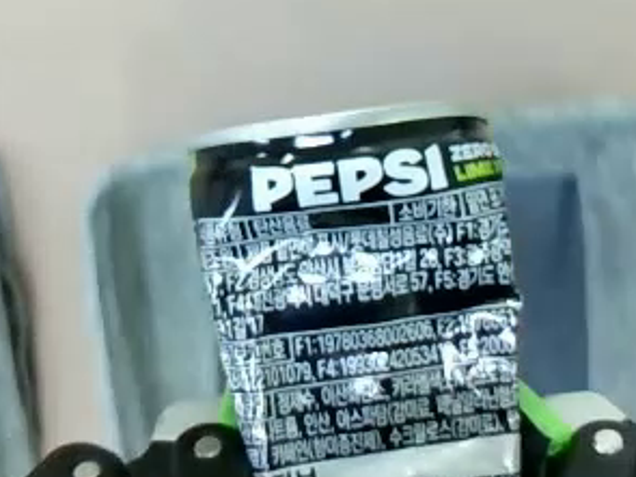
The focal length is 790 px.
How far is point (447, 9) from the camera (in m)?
0.412
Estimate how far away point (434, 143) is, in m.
0.108
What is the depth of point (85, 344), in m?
0.429
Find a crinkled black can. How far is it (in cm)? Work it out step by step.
Pixel: (354, 370)
Edge pixels: (228, 388), (516, 350)
Span in pixels = √((516 - 228)² + (388 - 350)²) = 290 px
Real span ≈ 4.1 cm
Distance from the camera = focal length × real span / span in pixels = 790 × 4.1 / 290 = 11.2 cm
